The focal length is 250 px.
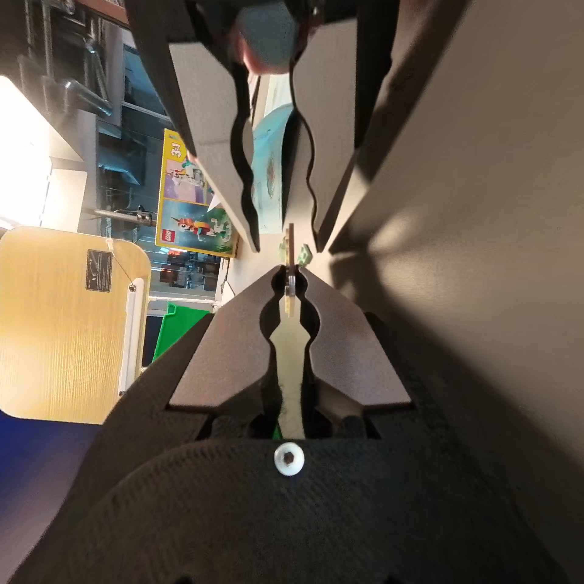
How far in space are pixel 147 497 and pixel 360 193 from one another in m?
0.14

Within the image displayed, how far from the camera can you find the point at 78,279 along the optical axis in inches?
16.65

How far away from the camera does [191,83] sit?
102mm

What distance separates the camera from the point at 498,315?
0.07 meters

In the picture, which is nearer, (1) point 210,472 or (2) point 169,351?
(1) point 210,472

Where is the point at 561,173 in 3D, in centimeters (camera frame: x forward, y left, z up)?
(6.2, -6.8, 3.0)

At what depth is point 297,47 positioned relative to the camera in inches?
4.43

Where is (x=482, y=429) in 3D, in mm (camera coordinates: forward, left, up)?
(71, -55, -40)

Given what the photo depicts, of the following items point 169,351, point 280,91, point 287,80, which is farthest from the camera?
point 280,91

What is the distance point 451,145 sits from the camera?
90 mm

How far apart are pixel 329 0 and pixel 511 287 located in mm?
110

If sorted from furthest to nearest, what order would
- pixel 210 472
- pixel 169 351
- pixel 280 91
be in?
pixel 280 91 → pixel 169 351 → pixel 210 472

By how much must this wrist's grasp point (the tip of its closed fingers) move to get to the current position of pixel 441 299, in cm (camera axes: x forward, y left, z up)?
(-6.5, -5.3, -1.8)

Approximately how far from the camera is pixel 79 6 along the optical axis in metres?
3.43

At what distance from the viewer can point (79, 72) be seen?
388.6 cm

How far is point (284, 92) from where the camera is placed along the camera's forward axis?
286mm

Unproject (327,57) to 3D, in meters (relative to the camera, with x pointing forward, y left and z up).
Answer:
(0.093, -0.013, 0.089)

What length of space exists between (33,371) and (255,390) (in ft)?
1.93

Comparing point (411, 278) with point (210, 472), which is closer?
point (210, 472)

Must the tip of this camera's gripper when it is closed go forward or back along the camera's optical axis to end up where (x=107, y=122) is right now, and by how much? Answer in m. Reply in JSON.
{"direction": "forward", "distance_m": 4.320}

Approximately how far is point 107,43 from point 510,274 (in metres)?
6.86

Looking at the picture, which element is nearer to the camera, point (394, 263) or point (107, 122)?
point (394, 263)

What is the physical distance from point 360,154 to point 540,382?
0.430 feet

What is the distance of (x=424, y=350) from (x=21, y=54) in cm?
549.6

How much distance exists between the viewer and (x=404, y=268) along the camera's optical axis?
10.3cm

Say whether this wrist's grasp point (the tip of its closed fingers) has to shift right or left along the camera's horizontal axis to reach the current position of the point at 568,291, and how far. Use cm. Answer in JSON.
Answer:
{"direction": "right", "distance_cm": 6.6}

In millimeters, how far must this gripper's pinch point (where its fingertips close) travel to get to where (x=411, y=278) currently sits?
72
